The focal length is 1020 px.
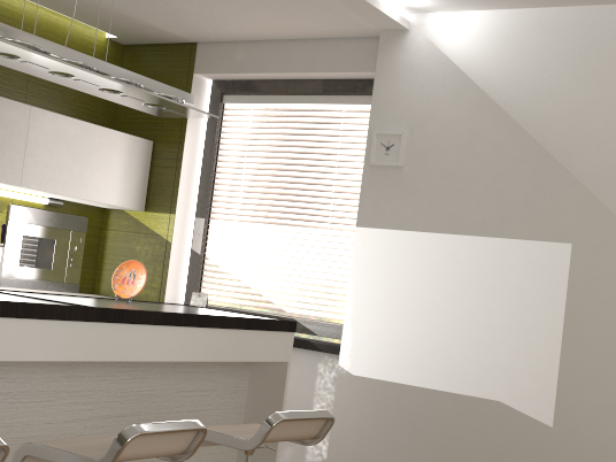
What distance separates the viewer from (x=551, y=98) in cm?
493

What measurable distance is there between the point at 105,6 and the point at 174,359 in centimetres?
231

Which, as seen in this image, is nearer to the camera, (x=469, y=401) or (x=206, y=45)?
(x=469, y=401)

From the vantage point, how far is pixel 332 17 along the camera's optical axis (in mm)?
5225

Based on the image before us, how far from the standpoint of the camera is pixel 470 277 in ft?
16.5

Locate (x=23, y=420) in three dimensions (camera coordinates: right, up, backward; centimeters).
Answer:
(-103, -68, -359)

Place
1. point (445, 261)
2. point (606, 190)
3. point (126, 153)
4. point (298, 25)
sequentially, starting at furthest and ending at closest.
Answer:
point (126, 153)
point (298, 25)
point (445, 261)
point (606, 190)

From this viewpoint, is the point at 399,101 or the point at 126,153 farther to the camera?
the point at 126,153

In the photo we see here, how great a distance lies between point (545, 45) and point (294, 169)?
1601 millimetres

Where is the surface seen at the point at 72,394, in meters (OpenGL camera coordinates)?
(-0.90, -0.63, -3.82)

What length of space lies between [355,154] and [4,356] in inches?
115

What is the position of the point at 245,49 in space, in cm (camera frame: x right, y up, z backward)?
(-36, 105, -593)

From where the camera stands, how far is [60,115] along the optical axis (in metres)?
5.44

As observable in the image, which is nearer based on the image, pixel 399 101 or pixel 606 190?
pixel 606 190

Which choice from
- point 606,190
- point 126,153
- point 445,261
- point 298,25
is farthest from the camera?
point 126,153

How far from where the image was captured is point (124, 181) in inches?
234

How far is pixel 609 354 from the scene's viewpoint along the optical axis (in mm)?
4671

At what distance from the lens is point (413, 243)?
5.18 m

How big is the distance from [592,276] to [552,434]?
74 cm

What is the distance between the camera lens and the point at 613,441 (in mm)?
4624

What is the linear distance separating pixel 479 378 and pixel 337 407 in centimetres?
77

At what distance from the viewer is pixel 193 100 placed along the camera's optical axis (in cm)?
448

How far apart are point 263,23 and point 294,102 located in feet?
1.99
